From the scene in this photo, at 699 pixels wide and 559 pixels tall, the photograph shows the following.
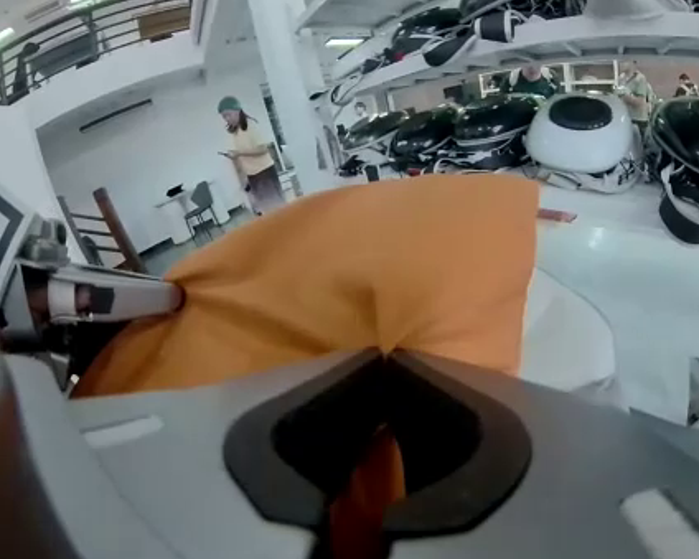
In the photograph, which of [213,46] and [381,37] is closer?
[381,37]

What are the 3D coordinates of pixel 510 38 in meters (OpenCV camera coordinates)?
(0.316, -0.477, 0.286)

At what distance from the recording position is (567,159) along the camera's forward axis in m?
0.41

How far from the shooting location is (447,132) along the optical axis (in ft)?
2.73

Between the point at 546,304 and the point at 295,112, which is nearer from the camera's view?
the point at 546,304

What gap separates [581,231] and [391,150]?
0.98 meters

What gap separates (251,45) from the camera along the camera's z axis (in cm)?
243.4

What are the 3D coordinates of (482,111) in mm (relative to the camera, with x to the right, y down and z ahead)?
(450, -569, 647)

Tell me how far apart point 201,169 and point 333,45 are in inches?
113.26

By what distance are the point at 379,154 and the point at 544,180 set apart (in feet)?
2.46

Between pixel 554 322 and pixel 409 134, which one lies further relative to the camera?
pixel 409 134

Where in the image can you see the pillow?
(348, 274)

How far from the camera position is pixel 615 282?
0.59 meters

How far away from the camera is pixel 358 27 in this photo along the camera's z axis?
3.227 ft

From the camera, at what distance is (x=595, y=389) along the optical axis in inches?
16.03

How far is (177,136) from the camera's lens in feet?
10.58

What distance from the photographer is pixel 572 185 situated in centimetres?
44.1

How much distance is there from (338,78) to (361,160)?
39.7 cm
